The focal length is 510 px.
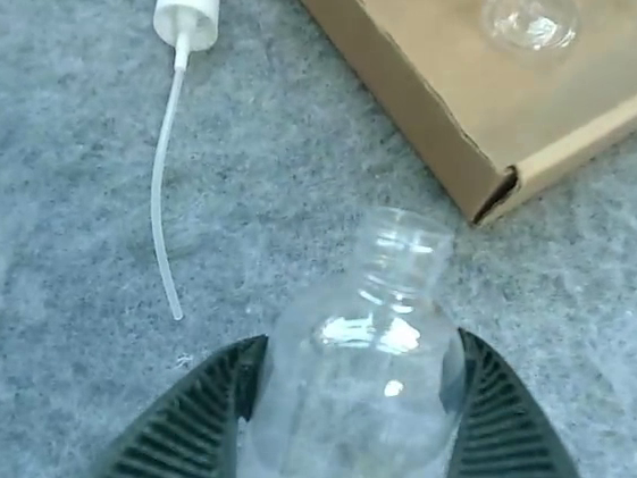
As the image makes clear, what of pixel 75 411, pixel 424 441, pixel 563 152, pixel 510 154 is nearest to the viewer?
pixel 424 441

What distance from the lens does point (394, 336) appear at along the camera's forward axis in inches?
4.62

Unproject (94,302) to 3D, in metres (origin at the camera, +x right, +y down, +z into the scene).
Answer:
(-0.074, 0.021, 0.172)

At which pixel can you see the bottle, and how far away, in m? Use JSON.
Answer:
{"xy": [367, 366], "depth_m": 0.117}

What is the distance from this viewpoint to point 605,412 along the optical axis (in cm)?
15.6

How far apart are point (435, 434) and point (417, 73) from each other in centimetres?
9.9

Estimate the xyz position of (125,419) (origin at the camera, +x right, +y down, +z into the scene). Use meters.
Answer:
(-0.060, 0.056, 0.159)

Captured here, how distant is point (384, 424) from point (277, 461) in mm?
26

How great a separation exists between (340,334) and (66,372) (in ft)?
0.326

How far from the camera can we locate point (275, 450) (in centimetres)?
11.8

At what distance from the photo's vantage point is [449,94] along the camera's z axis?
194 mm

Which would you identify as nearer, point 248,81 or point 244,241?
point 244,241

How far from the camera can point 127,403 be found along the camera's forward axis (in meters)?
0.161

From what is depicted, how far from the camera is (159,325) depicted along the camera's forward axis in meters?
0.169

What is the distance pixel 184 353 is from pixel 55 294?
4.9 centimetres

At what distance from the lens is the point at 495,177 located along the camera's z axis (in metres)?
0.143

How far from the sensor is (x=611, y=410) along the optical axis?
0.156 metres

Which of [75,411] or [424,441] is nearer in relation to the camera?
[424,441]
